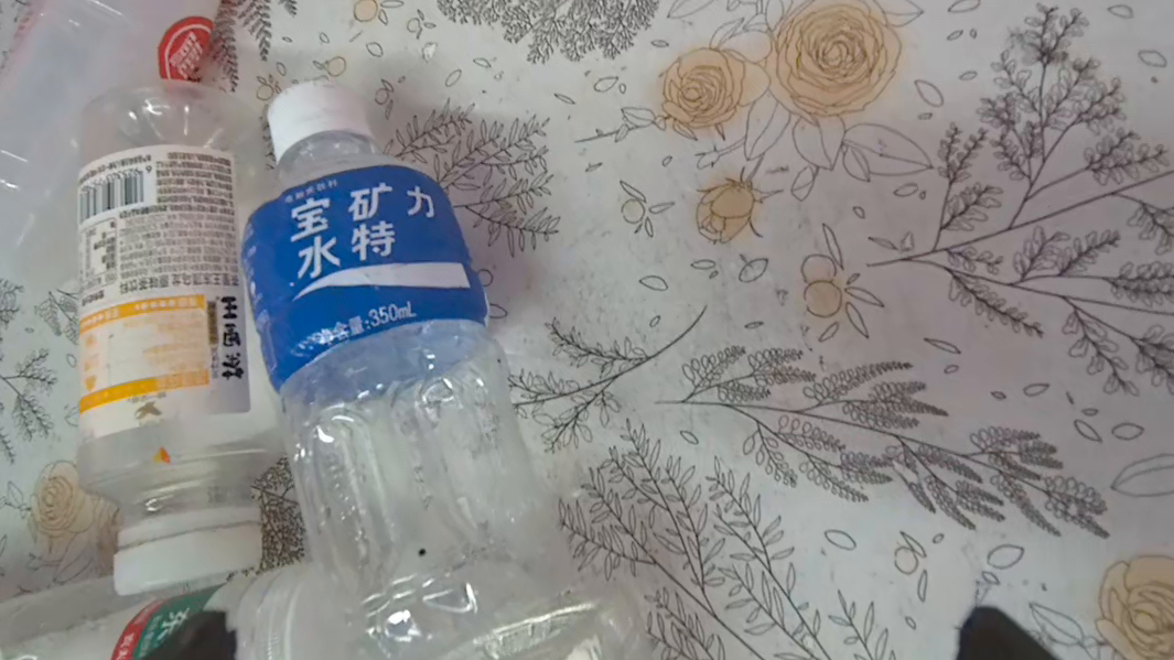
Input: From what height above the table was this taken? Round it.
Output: The camera is at 0.22m.
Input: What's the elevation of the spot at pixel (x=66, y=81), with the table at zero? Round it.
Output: Its height is 0.05m.
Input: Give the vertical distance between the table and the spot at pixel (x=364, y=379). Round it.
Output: Its height is 0.06m.
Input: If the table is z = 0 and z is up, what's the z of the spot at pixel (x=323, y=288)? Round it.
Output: Its height is 0.06m.
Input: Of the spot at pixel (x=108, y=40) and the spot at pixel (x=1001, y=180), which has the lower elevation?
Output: It's the spot at pixel (x=1001, y=180).
